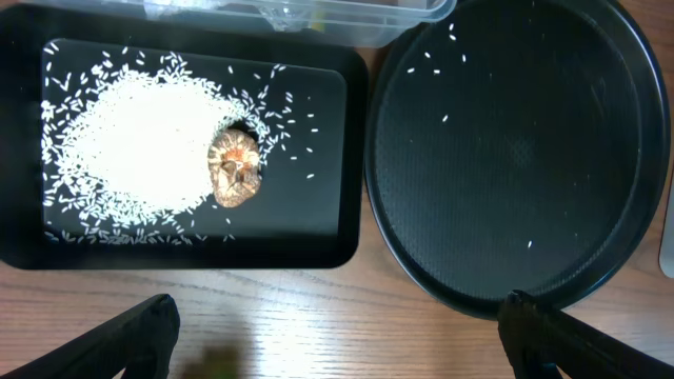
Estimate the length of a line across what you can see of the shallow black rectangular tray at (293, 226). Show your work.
True size ≈ 19.4 cm
Edges: (183, 27), (183, 267)
Size in pixels = 267 - 27 = 240 px
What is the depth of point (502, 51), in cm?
35.0
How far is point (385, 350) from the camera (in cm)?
35.5
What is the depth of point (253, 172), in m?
0.292
